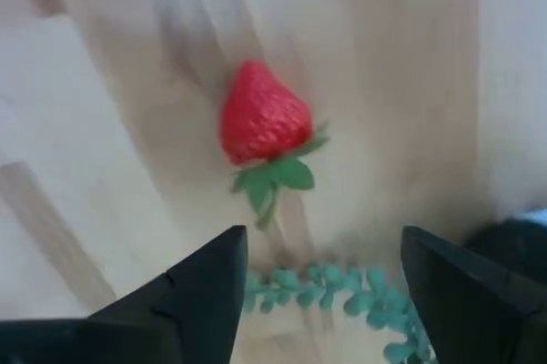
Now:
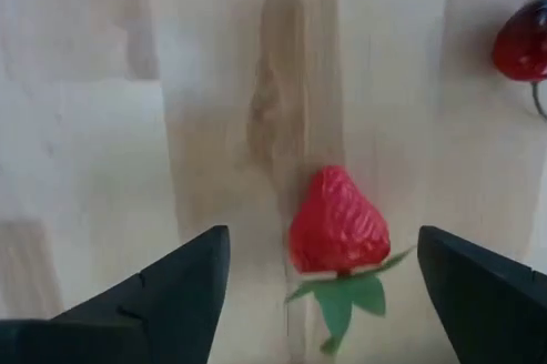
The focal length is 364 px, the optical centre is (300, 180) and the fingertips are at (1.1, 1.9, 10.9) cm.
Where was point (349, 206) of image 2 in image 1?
[269, 97]
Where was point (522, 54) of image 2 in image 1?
out of view
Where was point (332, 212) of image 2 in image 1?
[252, 106]
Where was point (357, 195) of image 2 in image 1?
[278, 87]
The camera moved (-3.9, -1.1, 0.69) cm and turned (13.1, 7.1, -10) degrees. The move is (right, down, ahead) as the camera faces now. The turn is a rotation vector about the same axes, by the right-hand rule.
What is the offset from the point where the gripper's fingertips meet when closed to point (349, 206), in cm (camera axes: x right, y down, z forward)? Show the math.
In image 1: (269, 97)
Lens distortion: small
With the camera's turn undone = (269, 97) rotated by (-13.1, -7.1, 10) degrees = (232, 173)
Shift in x = 232 − 349 = -117 px
Pixels from centre = 232 − 300 = -68 px
Depth = (focal length × move right − pixels from centre × move ahead) / shift = (364 × (-3.9) − (-68) × 0.69) / (-117) = (-1419.6 − (-46.92)) / (-117) = -1372.68 / (-117) = 11.7 cm
Right of the camera = (x − centre x) × depth / focal length = (349 − 300) × 11.7 / 364 = 1.6 cm
Down from the camera = (y − centre y) × depth / focal length = (206 − 180) × 11.7 / 364 = 0.8 cm
From the fingertips = (right, down, depth) − fingertips = (1.6, 0.8, 11.7) − (1.1, 1.9, 10.9) = (0.5, -1.1, 0.8) cm
Between the fingers? maybe
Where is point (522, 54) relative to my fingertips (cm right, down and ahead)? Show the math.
In image 1: out of view, so can't triangulate
Estimated depth ≈ 10.6 cm
Right of the camera = (x − centre x) × depth / focal length = (522 − 300) × 10.6 / 364 = 6.5 cm
Down from the camera = (y − centre y) × depth / focal length = (54 − 180) × 10.6 / 364 = -3.7 cm
From the fingertips = (right, down, depth) − fingertips = (6.5, -3.7, 10.6) − (1.1, 1.9, 10.9) = (5.4, -5.6, -0.3) cm
Between the fingers? no
